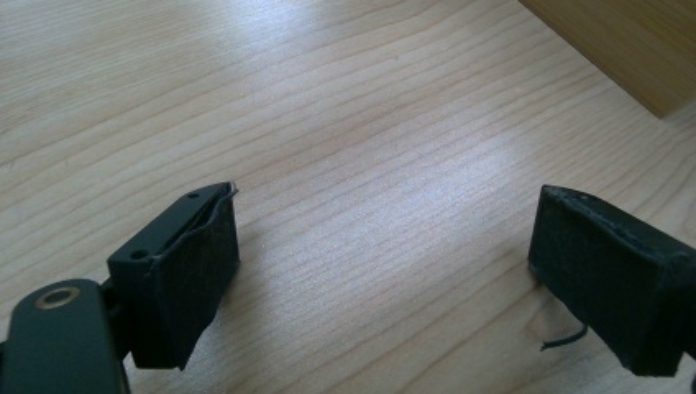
The box near 632,41 appears at a camera distance of 120 millimetres.
The picture puts the spot at 641,294 at a depth of 61 millimetres.
As the crow flies, the box near 632,41 to the spot at 641,294 is 103 millimetres.
